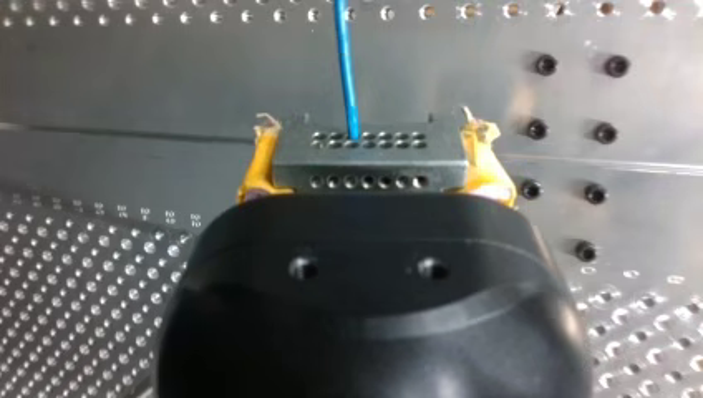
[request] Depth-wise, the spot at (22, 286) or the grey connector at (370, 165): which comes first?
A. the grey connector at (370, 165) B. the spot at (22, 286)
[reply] A
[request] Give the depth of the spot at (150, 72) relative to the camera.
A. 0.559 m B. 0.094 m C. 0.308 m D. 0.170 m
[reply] C
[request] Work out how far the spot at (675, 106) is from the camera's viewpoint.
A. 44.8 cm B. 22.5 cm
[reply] B
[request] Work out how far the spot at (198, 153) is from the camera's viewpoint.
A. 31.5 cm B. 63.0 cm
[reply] A
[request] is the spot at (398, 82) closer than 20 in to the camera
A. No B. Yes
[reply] B
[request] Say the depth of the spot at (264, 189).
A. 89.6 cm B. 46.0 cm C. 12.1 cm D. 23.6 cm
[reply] C
